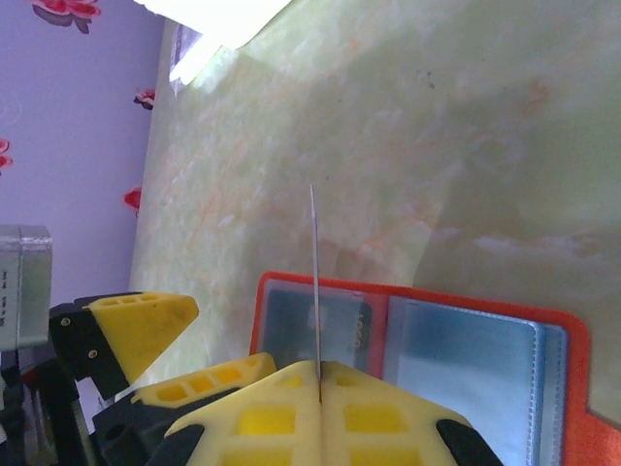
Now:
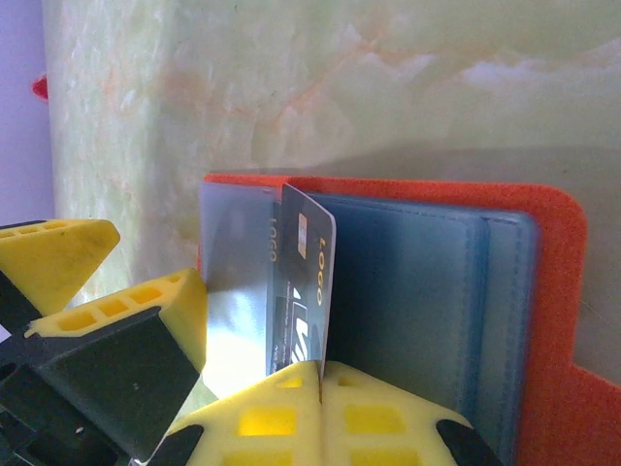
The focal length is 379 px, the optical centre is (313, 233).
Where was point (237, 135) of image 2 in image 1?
[324, 258]
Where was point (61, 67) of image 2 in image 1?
[159, 187]
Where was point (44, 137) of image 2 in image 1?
[125, 237]
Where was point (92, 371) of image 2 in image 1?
hidden
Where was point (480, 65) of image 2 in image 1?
[485, 237]
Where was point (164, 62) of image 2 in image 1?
[264, 201]
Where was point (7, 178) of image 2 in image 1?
[90, 269]
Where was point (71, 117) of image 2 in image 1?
[162, 226]
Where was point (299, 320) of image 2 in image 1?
hidden
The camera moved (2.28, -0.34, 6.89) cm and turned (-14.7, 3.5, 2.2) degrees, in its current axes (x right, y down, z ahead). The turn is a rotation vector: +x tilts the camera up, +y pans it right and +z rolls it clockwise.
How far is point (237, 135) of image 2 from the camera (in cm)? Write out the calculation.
In image 1: (324, 258)
Lens distortion: small
Without the rotation = (324, 258) rotated by (14.7, -3.5, -2.2) degrees = (300, 160)
Shift in x = 300 - 237 = 63 px
Pixels from centre = 300 - 313 = -13 px
Depth = (focal length * move right - pixels from centre * move ahead) / shift = (379 * 2.28 - (-13) * 6.89) / 63 = (864.12 - (-89.57)) / 63 = 953.69 / 63 = 15.1 cm
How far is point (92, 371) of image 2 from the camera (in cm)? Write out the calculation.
In image 1: hidden, so can't triangulate
Depth by eye ~ 11.3 cm
